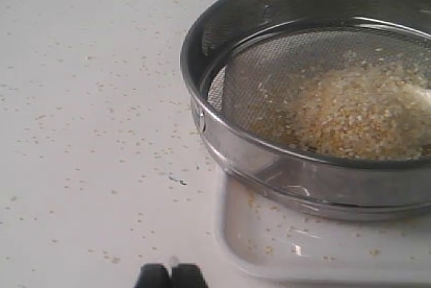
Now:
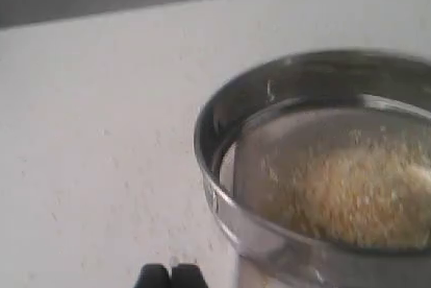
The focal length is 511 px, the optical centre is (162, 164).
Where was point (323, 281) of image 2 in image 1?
[311, 196]
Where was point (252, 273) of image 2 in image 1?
[239, 191]
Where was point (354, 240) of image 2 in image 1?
[345, 157]
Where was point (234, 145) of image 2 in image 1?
[225, 67]
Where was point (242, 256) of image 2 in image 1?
[229, 174]
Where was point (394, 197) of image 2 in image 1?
[387, 115]
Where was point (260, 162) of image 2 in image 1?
[251, 84]
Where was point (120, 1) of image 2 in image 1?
out of view
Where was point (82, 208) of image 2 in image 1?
[67, 132]
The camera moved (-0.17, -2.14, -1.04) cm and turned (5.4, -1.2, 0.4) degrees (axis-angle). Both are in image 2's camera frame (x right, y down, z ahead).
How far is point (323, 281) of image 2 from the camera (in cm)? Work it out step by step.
In image 1: (311, 196)
Lens distortion: small
Without the rotation = (311, 196) rotated by (-5.4, 1.2, -0.4) degrees = (325, 244)
Parallax in y = 244 − 281 = -37 px
Pixels from centre = 244 − 164 = 80 px
Depth = (focal length × move down − pixels from centre × move ahead) ÷ parallax = (511 × (-2.14) − 80 × (-1.04)) ÷ (-37) = (-1093.54 − (-83.2)) ÷ (-37) = -1010.34 ÷ (-37) = 27.3 cm
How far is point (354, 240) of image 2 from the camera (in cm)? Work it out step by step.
In image 1: (345, 157)
Lens distortion: small
Without the rotation = (345, 157) rotated by (-5.4, 1.2, -0.4) degrees = (358, 204)
Parallax in y = 204 − 240 = -36 px
Pixels from centre = 204 − 164 = 40 px
Depth = (focal length × move down − pixels from centre × move ahead) ÷ parallax = (511 × (-2.14) − 40 × (-1.04)) ÷ (-36) = (-1093.54 − (-41.6)) ÷ (-36) = -1051.94 ÷ (-36) = 29.2 cm
